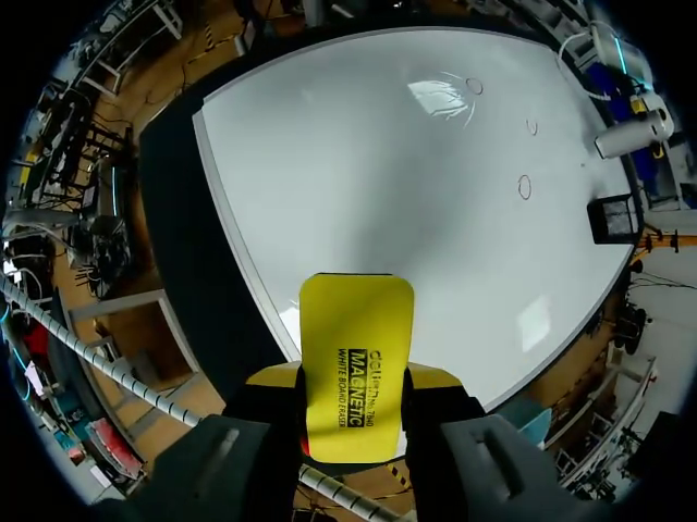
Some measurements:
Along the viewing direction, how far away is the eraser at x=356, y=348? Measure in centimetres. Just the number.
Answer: 8.8
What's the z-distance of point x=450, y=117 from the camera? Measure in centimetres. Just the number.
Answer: 22.1
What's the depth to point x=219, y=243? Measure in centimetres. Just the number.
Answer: 22.5
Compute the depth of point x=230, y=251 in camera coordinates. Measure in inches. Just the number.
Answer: 8.9
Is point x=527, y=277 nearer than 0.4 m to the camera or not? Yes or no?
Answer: Yes.
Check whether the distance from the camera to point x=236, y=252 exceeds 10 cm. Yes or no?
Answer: Yes.
